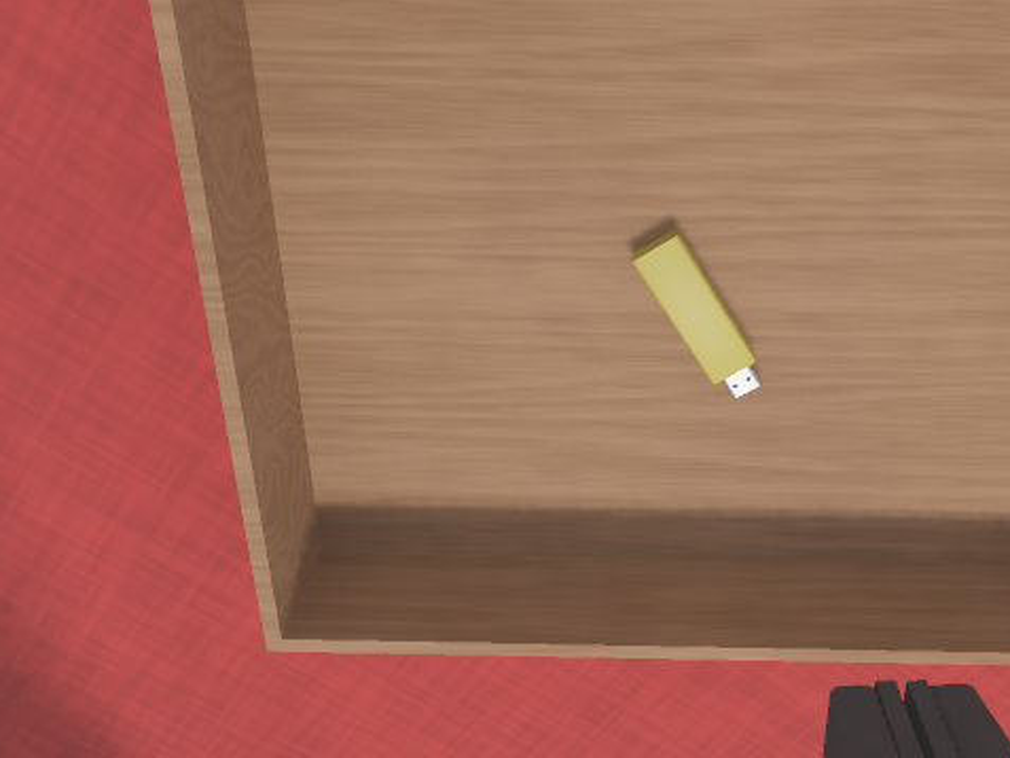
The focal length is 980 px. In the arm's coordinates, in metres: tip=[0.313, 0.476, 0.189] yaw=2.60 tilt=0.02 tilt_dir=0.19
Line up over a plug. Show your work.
Plug: at (697, 312)
Where the gripper would land: (744, 249)
Error right in the picture ≈ -0.011 m
Error up in the picture ≈ -0.013 m
Picture right, in the arm's axes = (cos(yaw), sin(yaw)) = (cos(2.60), sin(2.60)) = (-0.857, 0.516)
Picture up, in the arm's axes = (-sin(yaw), cos(yaw)) = (-0.516, -0.857)
Move = error right * picture right + error up * picture up = -0.011 * (-0.857, 0.516) + (-0.013) * (-0.516, -0.857) = (0.016, 0.005) m
Goal = tip + move = (0.313, 0.476) + (0.016, 0.005) = (0.329, 0.481) m
Distance to move = sqrt(0.016^2 + 0.005^2) = 0.017 m
Lined up before moving (within 0.02 m)? 0.017 < 0.02, so yes
